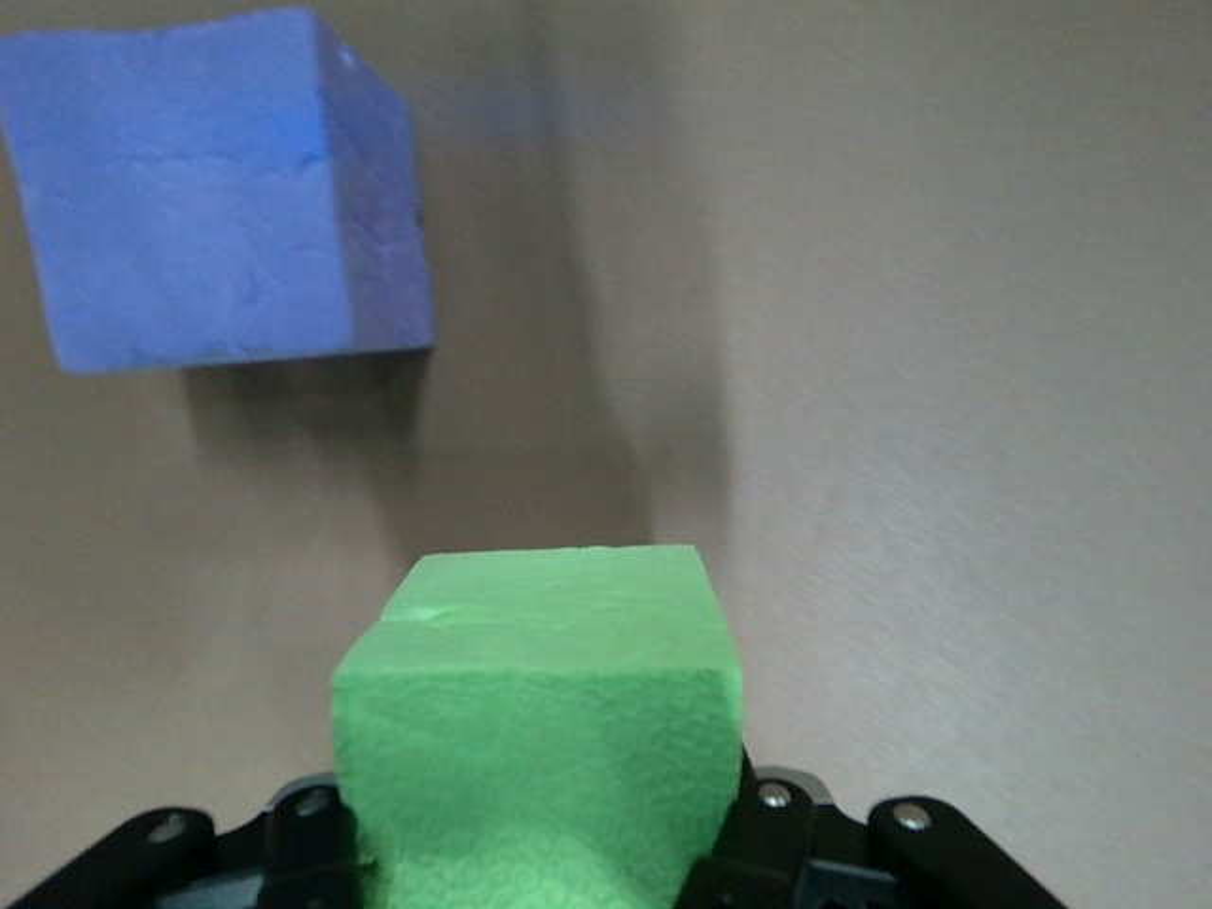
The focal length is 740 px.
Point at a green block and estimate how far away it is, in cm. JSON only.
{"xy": [536, 705], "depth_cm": 10.4}
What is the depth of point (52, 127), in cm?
13.4
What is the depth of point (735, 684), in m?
0.10
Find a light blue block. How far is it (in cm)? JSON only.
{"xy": [216, 171], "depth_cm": 13.3}
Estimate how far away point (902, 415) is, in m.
0.19
